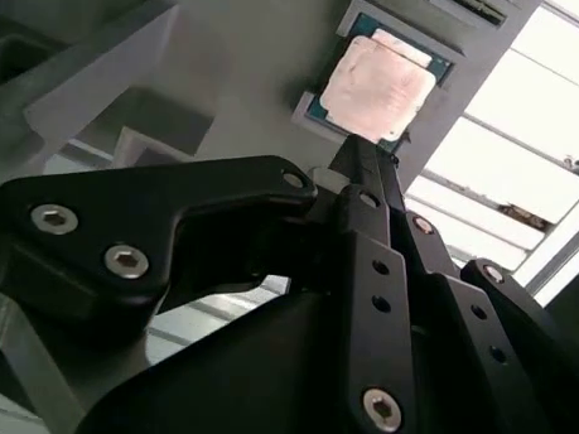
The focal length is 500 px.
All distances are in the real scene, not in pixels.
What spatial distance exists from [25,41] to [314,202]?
0.19 m

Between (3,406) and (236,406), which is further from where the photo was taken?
(3,406)

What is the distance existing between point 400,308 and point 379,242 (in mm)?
20

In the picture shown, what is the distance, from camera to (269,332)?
0.08 meters

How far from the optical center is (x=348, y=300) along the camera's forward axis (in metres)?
0.08

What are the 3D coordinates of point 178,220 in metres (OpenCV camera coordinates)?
(-0.019, 0.000, 0.089)

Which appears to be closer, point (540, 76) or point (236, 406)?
point (236, 406)

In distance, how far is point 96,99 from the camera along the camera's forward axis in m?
0.18

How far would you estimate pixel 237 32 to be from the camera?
228mm

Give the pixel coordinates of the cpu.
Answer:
(379,88)

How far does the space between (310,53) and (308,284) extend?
150 mm

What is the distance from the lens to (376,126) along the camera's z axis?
0.23 metres

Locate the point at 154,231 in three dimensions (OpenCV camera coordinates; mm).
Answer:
(-22, 2, 83)

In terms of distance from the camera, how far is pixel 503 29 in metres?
0.21

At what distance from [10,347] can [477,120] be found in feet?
0.75

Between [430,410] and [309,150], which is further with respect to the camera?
[309,150]

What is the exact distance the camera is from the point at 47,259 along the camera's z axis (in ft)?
0.23

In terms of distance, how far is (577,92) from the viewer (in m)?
0.23
